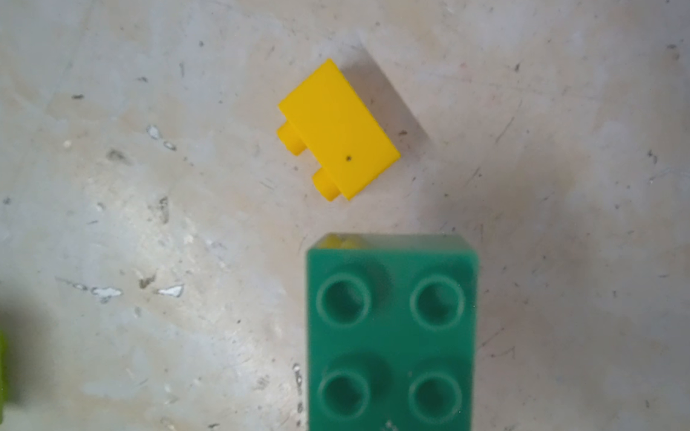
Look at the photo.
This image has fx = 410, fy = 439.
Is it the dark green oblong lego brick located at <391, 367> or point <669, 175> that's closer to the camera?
the dark green oblong lego brick located at <391, 367>

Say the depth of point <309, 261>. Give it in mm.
around 73mm

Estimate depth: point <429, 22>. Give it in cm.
around 12.0cm

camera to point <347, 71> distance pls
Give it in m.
around 0.125m

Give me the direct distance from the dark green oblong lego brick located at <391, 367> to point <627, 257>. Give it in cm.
around 9.6cm

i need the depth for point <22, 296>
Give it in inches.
around 5.8in

